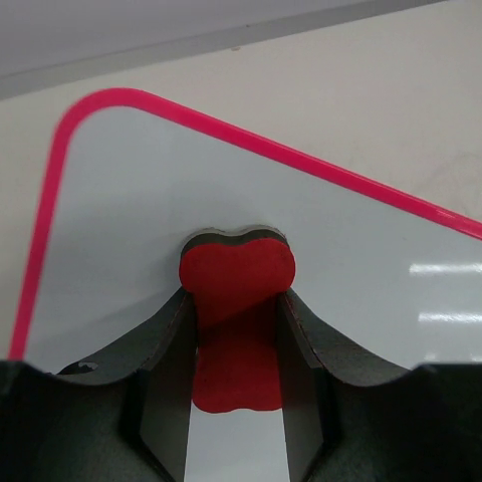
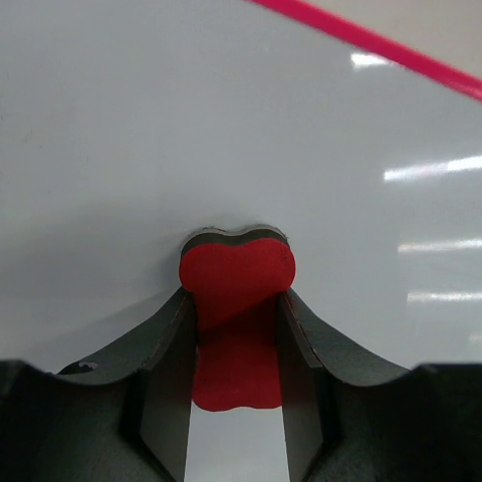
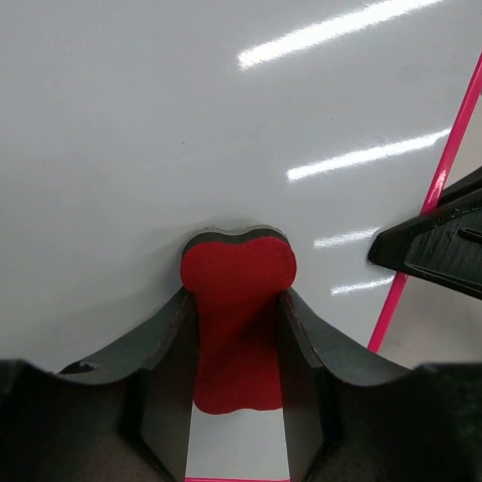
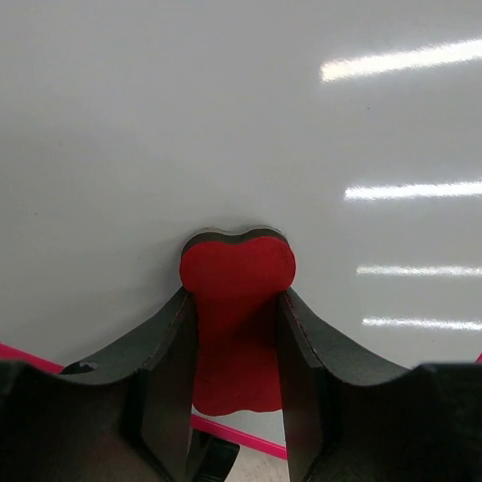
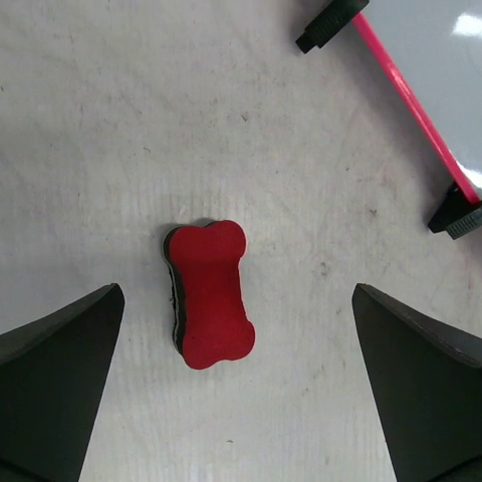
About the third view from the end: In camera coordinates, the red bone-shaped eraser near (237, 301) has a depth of 14 centimeters.
